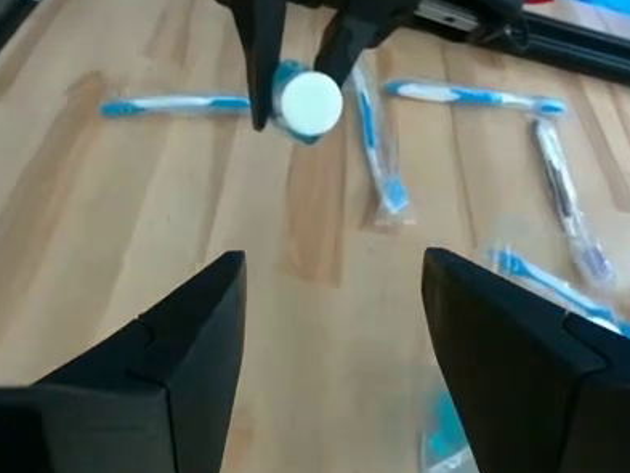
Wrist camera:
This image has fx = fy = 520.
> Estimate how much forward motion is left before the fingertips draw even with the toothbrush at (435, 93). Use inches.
The toothbrush at (435, 93) is 14.9 in ahead.
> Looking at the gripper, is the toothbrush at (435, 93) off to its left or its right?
Pretty sure it's right.
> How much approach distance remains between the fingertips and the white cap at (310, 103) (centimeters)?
It's 8.8 cm.
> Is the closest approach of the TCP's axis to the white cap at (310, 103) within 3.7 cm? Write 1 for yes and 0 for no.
1
